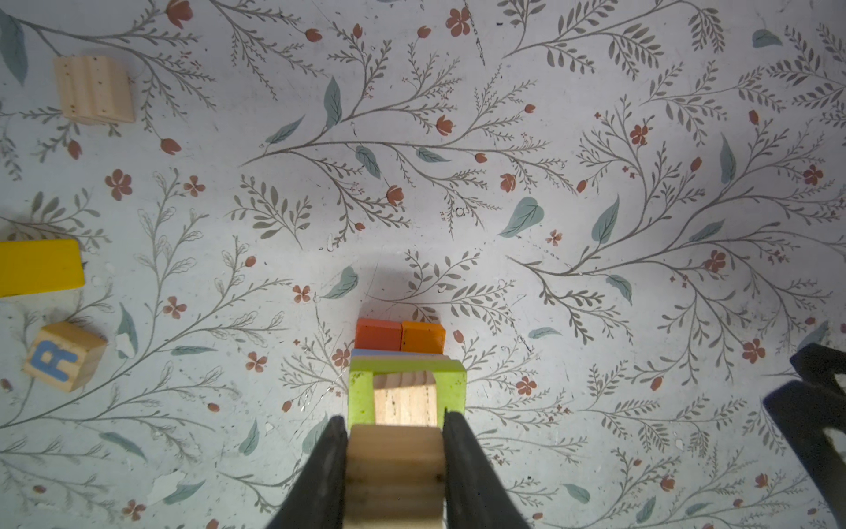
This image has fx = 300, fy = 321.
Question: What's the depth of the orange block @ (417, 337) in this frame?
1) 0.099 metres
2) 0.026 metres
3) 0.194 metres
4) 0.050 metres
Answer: 3

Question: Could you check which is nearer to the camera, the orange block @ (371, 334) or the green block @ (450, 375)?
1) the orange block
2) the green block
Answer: 2

